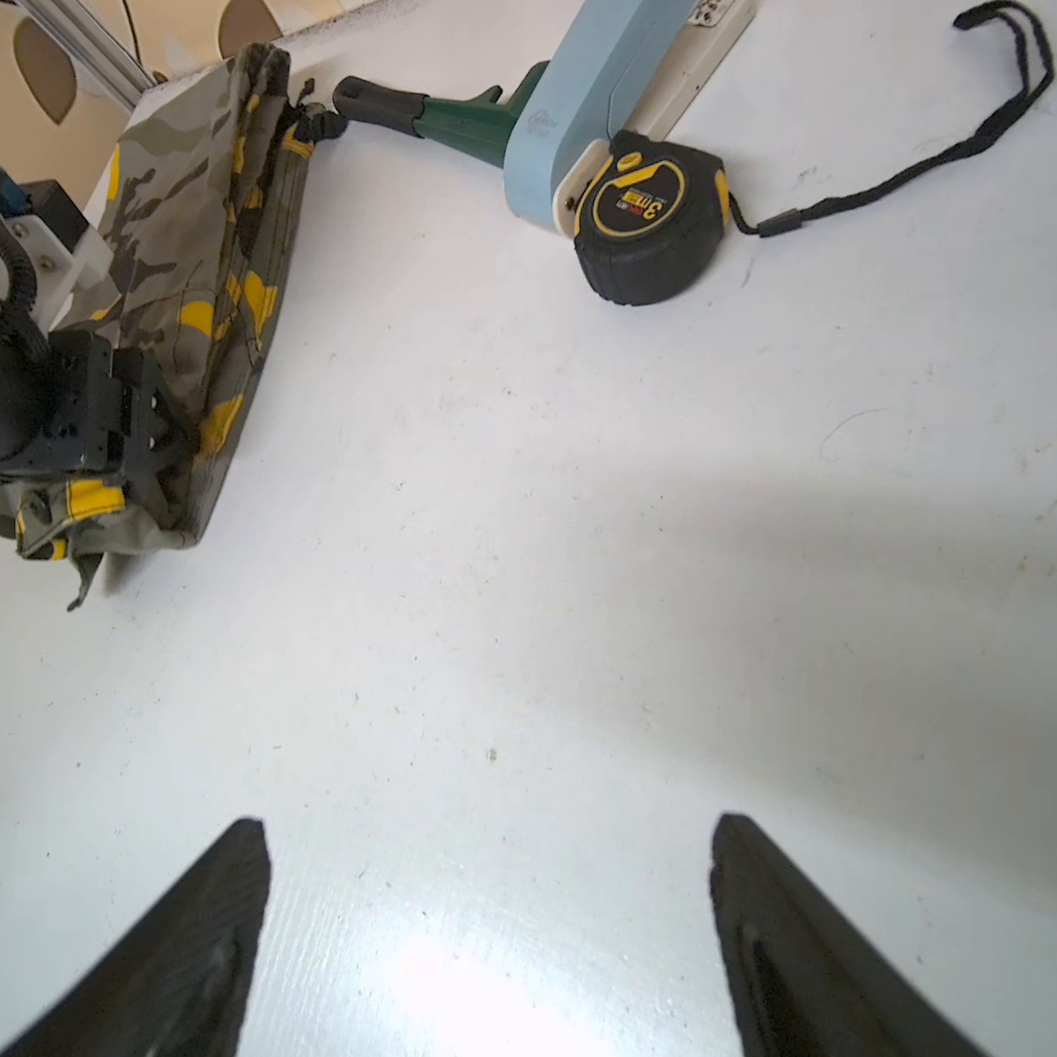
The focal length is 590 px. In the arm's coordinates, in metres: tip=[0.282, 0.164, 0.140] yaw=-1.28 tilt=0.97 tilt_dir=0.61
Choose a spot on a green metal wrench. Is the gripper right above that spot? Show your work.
Green metal wrench: pixel (447, 115)
Going straight down, the gripper lands at: (637, 826)
Offset right in the image ~ -0.066 m
Offset up in the image ~ 0.356 m
Image right, in the arm's axes = (cos(yaw), sin(yaw)) = (cos(-1.28), sin(-1.28)) = (0.287, -0.958)
Image up, in the arm's axes = (-sin(yaw), cos(yaw)) = (0.958, 0.287)
Move = offset right * image right + offset up * image up = -0.066 * (0.287, -0.958) + 0.356 * (0.958, 0.287) = (0.322, 0.165) m
New position = tip + move = (0.282, 0.164) + (0.322, 0.165) = (0.604, 0.329) m
Distance to move = sqrt(0.322**2 + 0.165**2) = 0.362 m
Lined up (within 0.02 m)? 0.362 >= 0.02, so no
